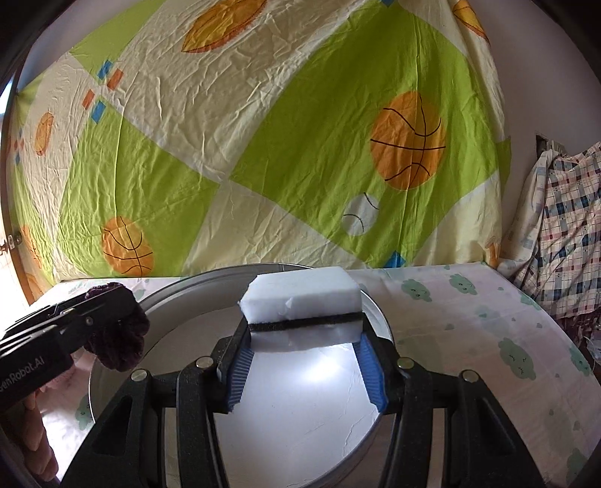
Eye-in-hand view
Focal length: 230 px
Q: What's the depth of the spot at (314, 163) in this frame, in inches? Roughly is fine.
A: 13in
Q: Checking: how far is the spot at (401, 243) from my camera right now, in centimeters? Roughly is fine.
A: 38cm
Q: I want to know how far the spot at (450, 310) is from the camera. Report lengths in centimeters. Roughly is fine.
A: 26cm
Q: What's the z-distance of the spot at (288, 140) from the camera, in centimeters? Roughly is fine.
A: 31cm
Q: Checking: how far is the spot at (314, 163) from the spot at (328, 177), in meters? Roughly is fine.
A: 0.03m
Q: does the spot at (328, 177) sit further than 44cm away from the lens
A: nope
